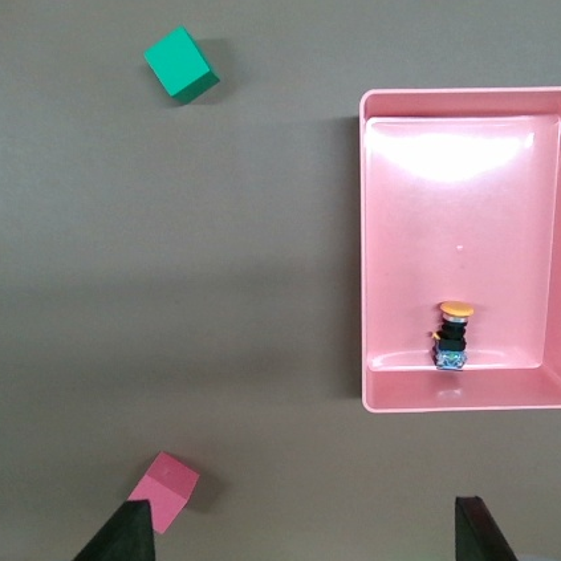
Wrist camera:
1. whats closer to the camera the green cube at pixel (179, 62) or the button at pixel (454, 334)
the green cube
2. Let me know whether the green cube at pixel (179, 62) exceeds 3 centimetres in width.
yes
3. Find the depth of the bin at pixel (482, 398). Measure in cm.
56.8 centimetres
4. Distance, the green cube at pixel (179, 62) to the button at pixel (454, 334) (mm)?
412 millimetres
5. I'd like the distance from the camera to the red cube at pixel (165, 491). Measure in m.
0.616 metres
